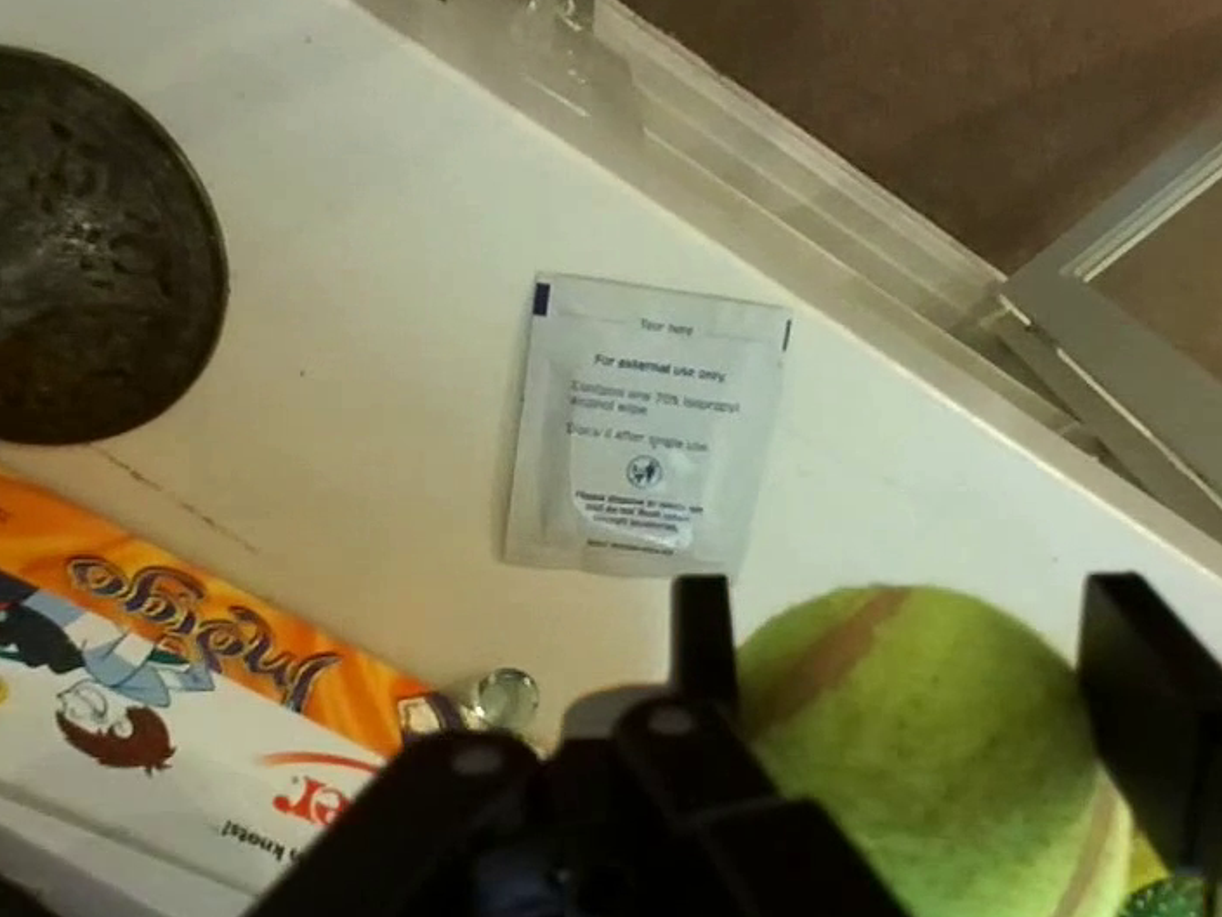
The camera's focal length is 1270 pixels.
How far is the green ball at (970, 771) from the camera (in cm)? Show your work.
Actual span ≈ 5.4 cm
Endpoints: (801, 606), (1114, 911)
Span in the image = sqrt((1114 - 801)^2 + (911 - 606)^2) = 437 px
Depth = focal length * actual span / span in the image = 1270 * 5.4 / 437 = 15.7 cm
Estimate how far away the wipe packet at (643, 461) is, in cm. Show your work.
Actual span ≈ 7.7 cm
Endpoints: (629, 574), (665, 290)
Span in the image = sqrt((665 - 629)^2 + (574 - 290)^2) = 286 px
Depth = focal length * actual span / span in the image = 1270 * 7.7 / 286 = 34.2 cm
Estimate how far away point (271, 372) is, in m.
0.312
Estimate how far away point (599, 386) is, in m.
0.317
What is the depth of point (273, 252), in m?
0.301
